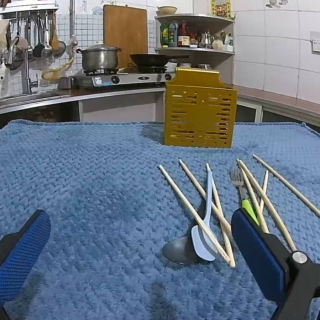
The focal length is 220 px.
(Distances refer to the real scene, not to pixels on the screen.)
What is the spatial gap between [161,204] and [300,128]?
2.098 feet

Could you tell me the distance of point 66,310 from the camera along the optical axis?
135 millimetres

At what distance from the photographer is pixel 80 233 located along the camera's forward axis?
220 millimetres

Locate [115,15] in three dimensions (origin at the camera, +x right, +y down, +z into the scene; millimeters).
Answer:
(-340, -1187, 1508)

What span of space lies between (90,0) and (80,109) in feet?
3.363

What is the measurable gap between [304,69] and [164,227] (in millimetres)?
1770

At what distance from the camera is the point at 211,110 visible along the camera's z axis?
43.5 cm

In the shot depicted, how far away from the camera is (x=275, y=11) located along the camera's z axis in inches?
52.77

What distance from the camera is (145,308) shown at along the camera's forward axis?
14.8 centimetres

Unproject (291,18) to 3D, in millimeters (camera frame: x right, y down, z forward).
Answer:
(1097, -1106, 1261)

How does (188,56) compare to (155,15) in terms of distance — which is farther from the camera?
(188,56)

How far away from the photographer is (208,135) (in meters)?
0.457

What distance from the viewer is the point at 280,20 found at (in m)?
1.347

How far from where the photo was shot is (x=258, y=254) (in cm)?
7.9

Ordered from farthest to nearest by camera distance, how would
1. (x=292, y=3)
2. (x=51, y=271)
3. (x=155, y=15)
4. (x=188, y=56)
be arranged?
(x=188, y=56) → (x=155, y=15) → (x=292, y=3) → (x=51, y=271)

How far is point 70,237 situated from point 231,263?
16.8 centimetres

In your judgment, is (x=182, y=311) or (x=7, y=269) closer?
(x=7, y=269)

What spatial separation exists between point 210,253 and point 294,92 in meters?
1.779

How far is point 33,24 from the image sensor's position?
1.122 m

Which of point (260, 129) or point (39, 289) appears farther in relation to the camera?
point (260, 129)

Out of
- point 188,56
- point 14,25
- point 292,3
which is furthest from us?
point 188,56

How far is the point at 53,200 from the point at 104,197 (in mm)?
70

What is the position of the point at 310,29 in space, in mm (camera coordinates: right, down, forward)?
(1198, -967, 1179)
